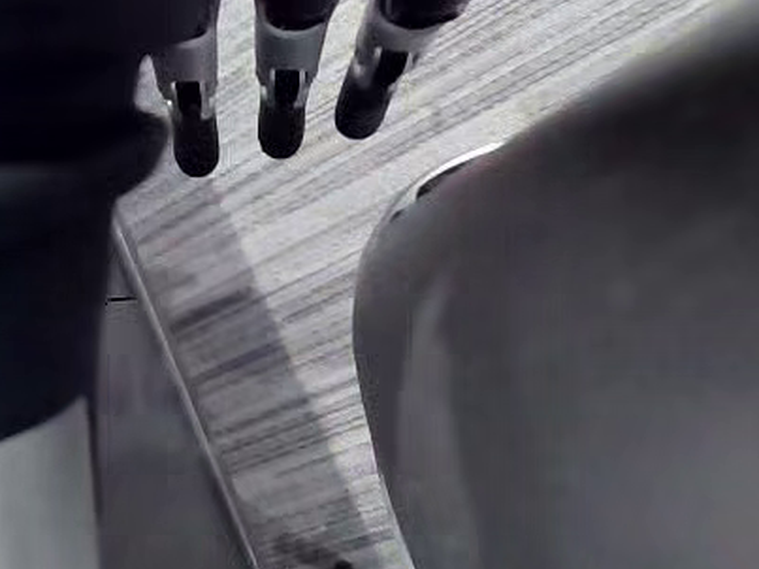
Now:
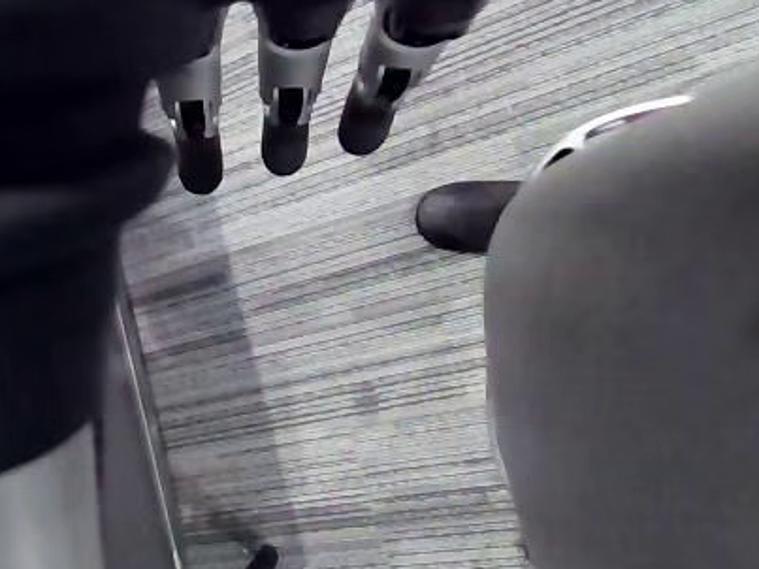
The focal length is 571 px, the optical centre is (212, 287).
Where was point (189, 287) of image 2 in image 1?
[217, 306]
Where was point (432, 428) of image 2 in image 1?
hidden
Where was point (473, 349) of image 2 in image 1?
hidden
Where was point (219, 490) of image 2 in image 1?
[281, 512]
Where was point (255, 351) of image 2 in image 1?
[294, 360]
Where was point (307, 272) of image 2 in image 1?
[334, 271]
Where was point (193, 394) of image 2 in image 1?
[237, 416]
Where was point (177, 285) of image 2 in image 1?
[204, 307]
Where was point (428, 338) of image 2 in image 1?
hidden
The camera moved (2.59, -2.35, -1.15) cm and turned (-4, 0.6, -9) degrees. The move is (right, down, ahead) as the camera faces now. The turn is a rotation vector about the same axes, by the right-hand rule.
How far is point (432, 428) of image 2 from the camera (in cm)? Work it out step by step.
In image 1: hidden, so can't triangulate
Estimated depth ≈ 60.1 cm
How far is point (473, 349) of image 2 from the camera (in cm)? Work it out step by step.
In image 1: hidden, so can't triangulate
Estimated depth ≈ 58.1 cm
